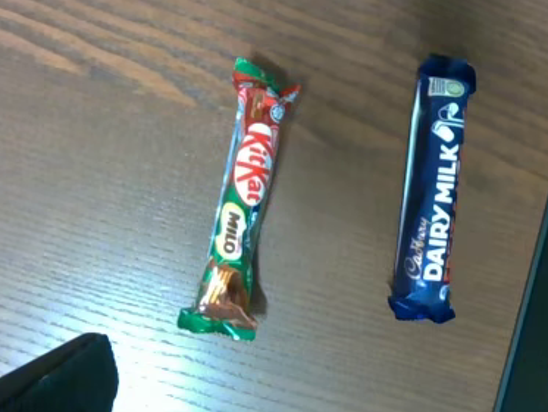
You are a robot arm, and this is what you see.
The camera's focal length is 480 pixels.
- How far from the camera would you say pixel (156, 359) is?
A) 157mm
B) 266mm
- B)
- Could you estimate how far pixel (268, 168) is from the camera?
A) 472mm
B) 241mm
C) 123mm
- B)
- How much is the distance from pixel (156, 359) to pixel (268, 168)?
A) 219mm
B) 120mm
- B)
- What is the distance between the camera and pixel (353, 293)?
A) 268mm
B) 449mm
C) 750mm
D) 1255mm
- A)
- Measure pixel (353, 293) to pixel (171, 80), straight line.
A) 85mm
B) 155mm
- B)
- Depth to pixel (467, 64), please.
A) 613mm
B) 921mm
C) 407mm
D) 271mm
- D)
